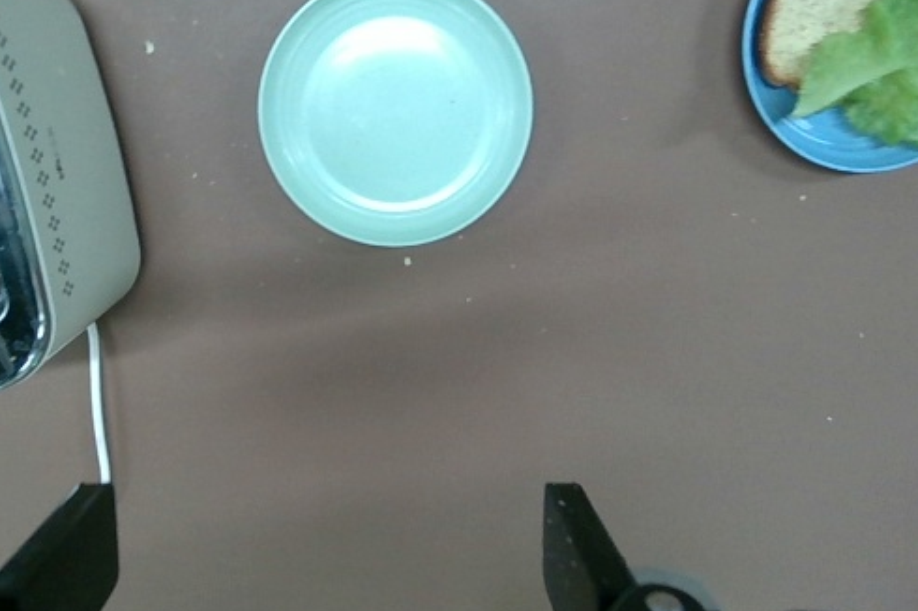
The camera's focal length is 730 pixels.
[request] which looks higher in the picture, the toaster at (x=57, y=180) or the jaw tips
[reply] the toaster at (x=57, y=180)
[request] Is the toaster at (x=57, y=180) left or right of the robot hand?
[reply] left
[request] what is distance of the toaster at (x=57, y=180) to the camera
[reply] approx. 429 mm
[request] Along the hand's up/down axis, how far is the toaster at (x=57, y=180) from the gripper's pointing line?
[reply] 64 mm up
